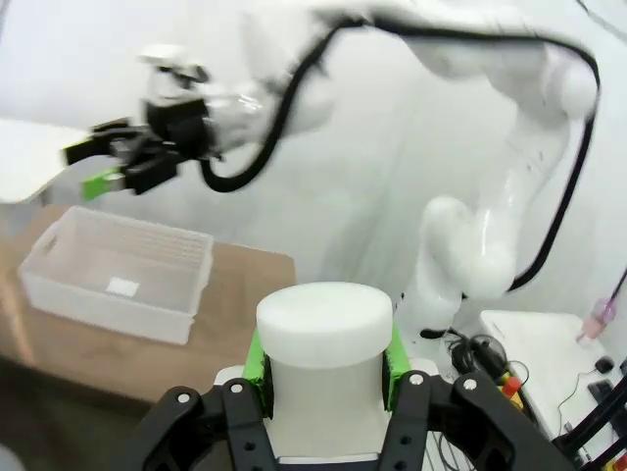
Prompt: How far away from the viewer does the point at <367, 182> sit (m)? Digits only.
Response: 1.503

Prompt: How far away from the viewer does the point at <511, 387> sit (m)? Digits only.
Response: 0.707

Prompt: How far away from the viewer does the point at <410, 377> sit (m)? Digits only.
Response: 0.101

